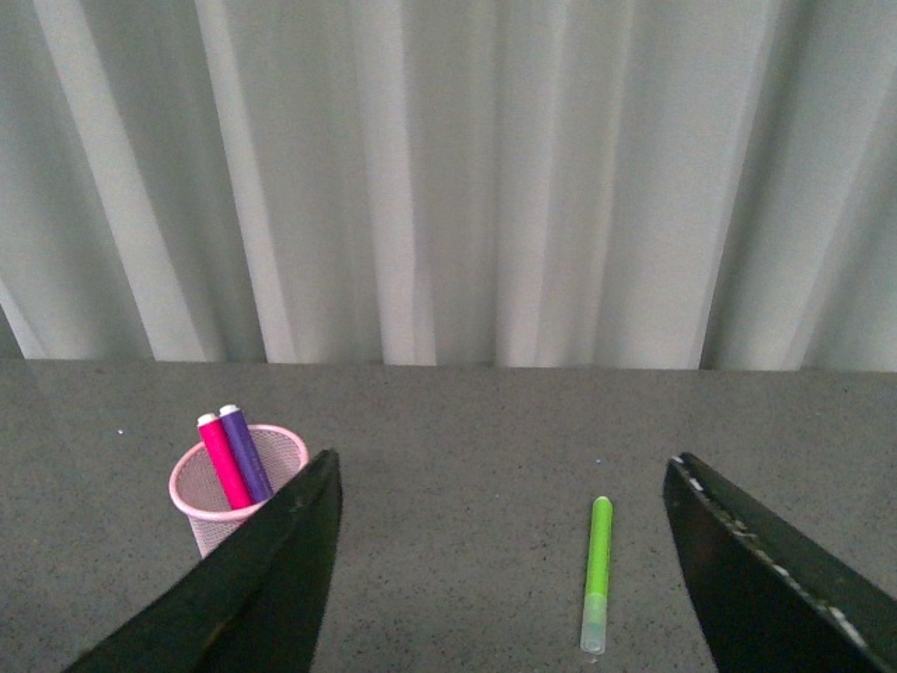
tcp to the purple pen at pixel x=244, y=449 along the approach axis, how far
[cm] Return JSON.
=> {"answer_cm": 19.7}
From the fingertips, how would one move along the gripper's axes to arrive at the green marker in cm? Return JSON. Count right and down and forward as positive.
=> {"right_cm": 11.5, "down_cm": 27.0, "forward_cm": 24.4}
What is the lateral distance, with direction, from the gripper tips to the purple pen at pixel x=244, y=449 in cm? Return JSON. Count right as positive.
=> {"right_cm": -13.9}
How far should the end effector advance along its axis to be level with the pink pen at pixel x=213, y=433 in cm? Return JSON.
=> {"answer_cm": 20.0}
